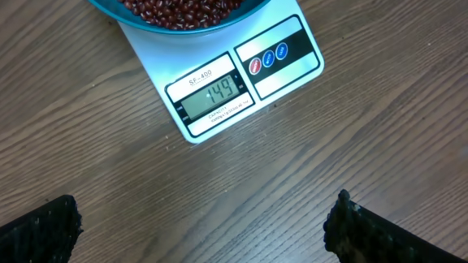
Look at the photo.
claw tip to the white scale at (151, 56) distance	17.4 cm.
